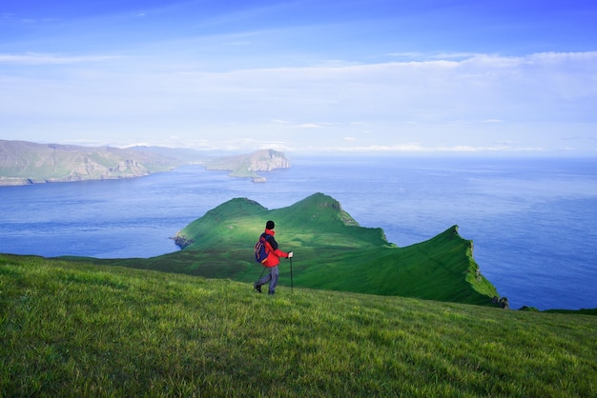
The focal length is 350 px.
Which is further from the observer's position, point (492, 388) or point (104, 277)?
point (104, 277)

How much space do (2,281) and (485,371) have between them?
13.0 meters

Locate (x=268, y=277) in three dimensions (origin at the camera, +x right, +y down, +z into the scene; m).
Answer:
(-1.37, 3.58, 16.12)

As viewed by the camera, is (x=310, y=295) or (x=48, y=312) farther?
(x=310, y=295)

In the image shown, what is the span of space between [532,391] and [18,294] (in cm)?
1234

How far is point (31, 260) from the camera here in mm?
19562

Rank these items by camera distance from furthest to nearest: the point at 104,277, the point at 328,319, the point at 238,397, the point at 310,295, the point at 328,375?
the point at 310,295 > the point at 104,277 > the point at 328,319 > the point at 328,375 > the point at 238,397

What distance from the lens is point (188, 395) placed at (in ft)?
18.1

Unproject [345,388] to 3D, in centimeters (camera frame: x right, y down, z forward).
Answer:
(83, 334, 625)

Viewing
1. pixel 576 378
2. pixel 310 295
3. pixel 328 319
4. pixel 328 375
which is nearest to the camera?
pixel 328 375

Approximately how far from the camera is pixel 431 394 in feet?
20.3

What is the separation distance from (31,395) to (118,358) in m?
1.55

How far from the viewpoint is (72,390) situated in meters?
5.23

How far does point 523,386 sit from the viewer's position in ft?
23.9

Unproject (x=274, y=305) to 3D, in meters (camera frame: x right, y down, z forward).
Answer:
(-0.87, 3.80, 12.66)

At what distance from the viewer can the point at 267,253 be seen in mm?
15469

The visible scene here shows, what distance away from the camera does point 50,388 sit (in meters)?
5.38

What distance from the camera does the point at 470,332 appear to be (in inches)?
475

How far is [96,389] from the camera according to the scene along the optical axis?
209 inches

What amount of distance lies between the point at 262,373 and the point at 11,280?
8.87 m

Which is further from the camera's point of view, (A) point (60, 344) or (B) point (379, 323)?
(B) point (379, 323)

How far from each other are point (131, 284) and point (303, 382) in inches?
358

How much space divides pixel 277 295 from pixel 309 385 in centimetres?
995
